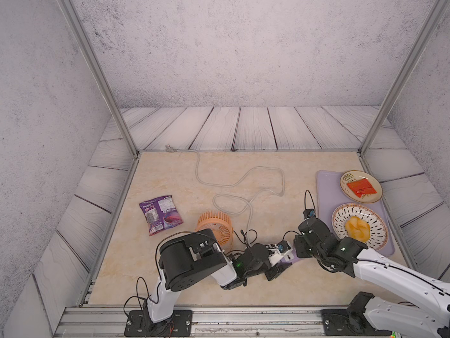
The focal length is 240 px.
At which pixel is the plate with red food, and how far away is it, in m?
(360, 187), 1.059 m
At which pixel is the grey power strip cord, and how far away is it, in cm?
(225, 201), 104.5 cm
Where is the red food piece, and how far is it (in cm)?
(361, 187), 105.9 cm
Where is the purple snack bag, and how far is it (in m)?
(161, 213), 0.971 m
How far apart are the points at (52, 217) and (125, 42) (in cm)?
63.8
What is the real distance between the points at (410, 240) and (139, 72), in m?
1.255
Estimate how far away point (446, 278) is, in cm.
79.2
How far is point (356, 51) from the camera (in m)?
0.899
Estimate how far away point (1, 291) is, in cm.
56.1
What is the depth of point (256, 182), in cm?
111.5
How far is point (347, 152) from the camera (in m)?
1.245
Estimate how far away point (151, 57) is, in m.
0.917
